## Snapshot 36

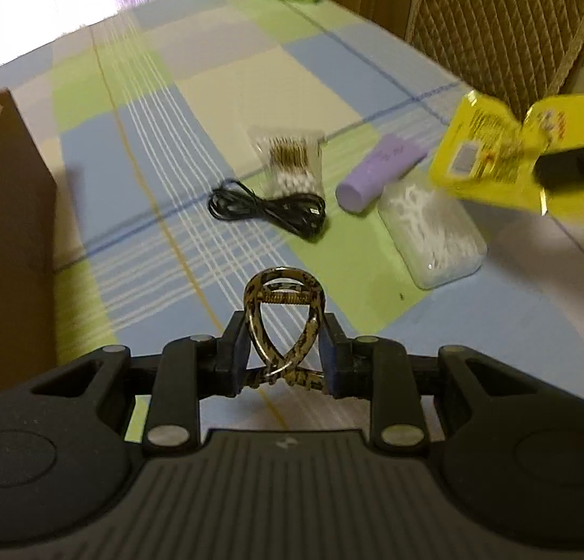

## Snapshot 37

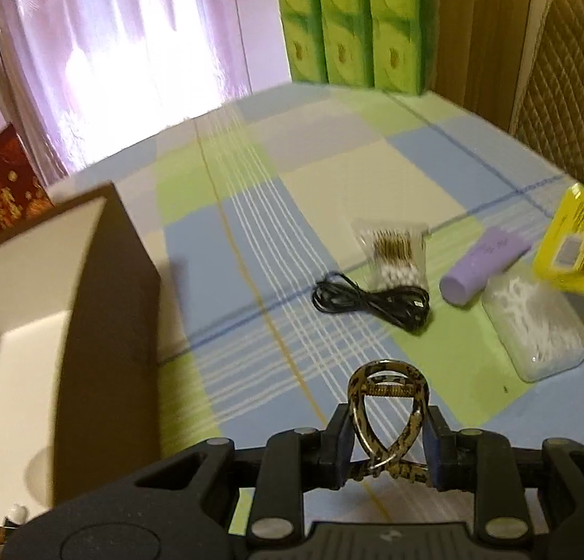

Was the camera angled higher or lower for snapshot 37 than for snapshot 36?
Higher.
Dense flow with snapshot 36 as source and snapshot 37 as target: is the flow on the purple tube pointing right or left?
Right.
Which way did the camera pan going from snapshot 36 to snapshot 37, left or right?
Left.
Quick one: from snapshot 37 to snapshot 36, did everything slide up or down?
Up.
